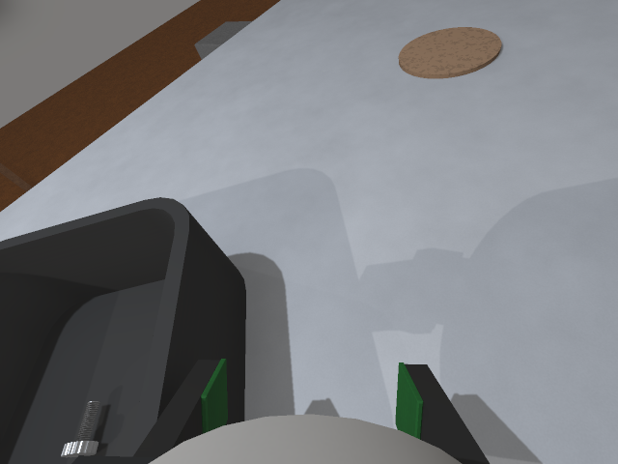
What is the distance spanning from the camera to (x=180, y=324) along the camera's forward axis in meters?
0.119

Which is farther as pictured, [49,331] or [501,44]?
[501,44]

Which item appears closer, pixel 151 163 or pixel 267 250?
pixel 267 250

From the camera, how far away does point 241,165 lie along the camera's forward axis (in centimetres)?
27.8

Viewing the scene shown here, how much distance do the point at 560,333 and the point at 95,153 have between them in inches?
17.97

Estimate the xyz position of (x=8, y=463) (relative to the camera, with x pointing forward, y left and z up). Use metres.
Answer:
(0.164, 0.161, -0.124)

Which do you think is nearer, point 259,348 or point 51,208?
point 259,348

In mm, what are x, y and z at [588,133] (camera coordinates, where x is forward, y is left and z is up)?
(204, -185, 65)

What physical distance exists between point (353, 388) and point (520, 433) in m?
0.068

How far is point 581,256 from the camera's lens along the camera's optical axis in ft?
0.518

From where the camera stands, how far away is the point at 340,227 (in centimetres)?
20.8

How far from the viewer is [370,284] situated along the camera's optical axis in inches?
7.00

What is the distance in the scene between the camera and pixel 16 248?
17.5cm

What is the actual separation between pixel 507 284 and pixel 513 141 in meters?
0.115

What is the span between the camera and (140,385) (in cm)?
17.2

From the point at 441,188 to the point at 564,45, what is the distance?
197 millimetres

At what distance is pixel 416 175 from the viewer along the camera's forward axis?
8.63 inches

